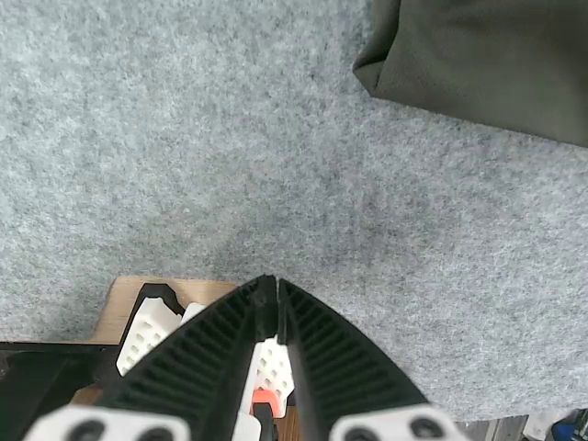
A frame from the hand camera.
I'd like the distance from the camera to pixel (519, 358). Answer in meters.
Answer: 0.233
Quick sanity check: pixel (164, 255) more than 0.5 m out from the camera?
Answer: no
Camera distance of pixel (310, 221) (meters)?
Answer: 0.200
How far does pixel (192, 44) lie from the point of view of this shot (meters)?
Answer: 0.163
